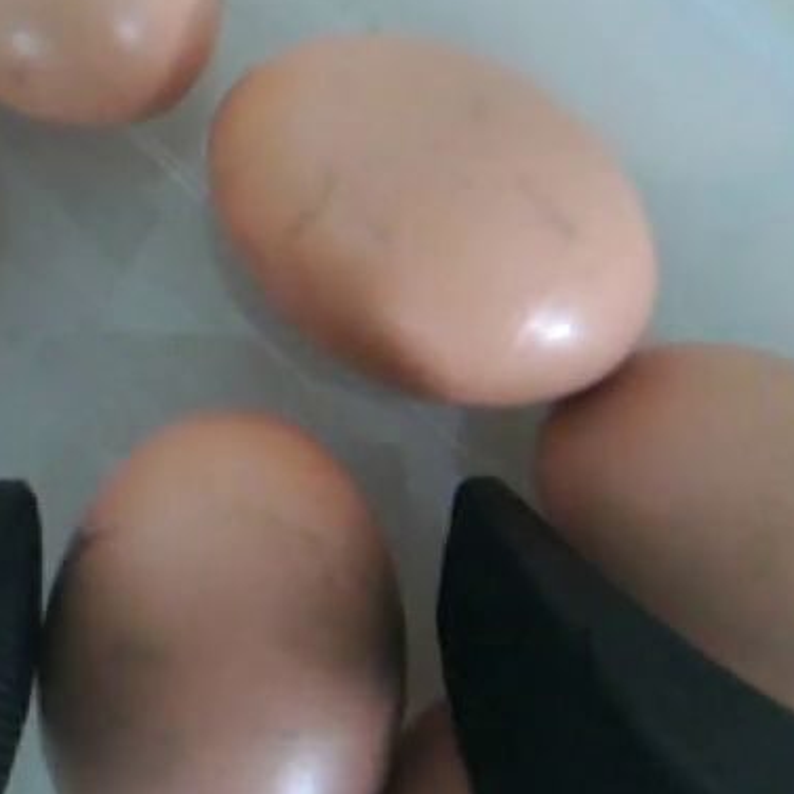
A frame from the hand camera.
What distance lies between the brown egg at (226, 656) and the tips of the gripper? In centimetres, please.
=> 2.1
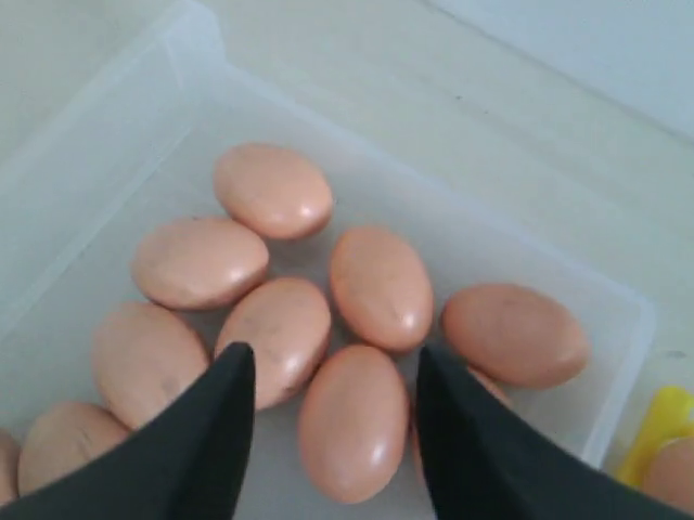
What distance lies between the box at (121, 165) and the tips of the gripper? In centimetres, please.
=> 20.8
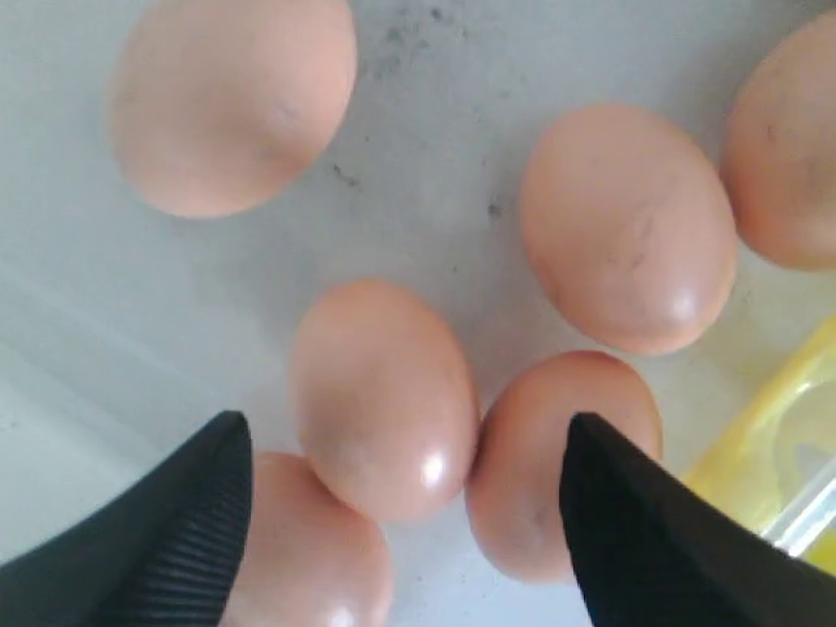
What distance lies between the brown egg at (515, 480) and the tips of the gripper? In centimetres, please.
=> 2.8
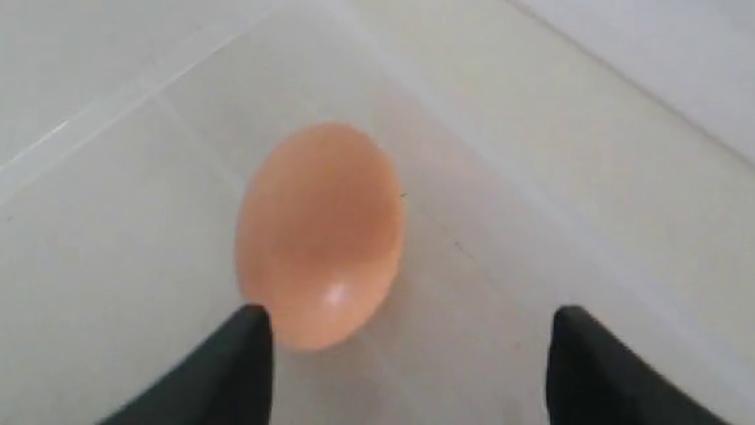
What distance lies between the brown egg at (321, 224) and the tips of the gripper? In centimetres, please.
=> 4.9
